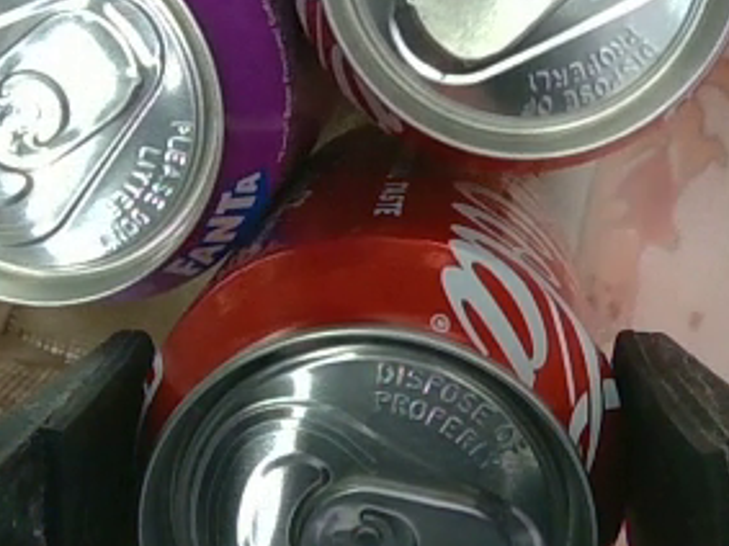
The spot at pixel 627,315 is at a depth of 194 millimetres.
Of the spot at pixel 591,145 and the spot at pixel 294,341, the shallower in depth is the spot at pixel 294,341.
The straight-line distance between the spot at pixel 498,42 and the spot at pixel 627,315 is 85 millimetres.
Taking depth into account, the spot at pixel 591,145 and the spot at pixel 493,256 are 20 millimetres apart.
